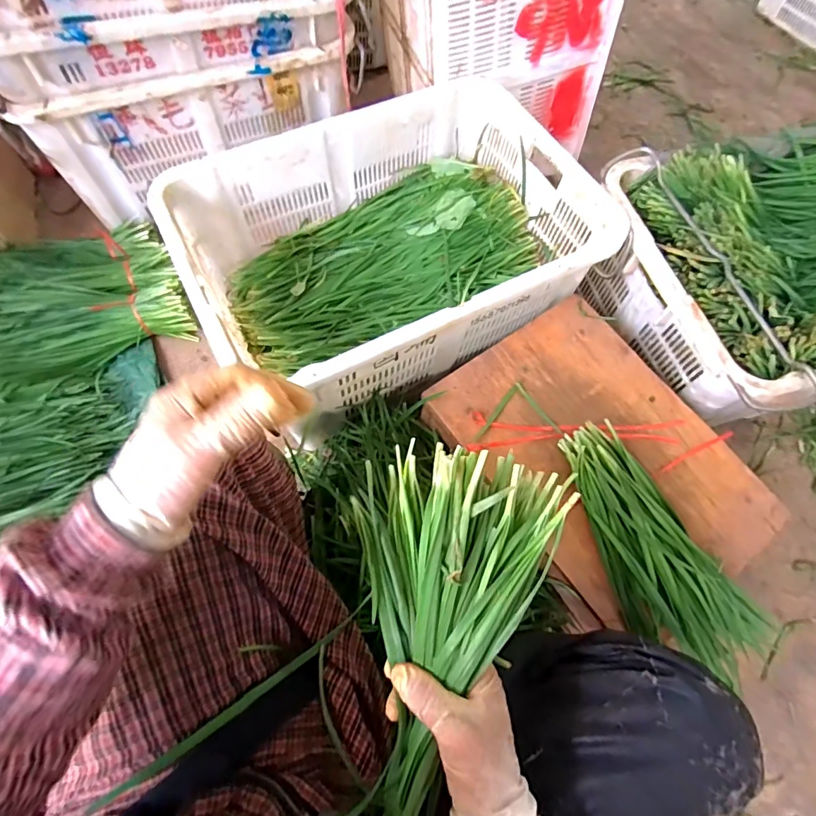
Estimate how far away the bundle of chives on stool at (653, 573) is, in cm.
58.0
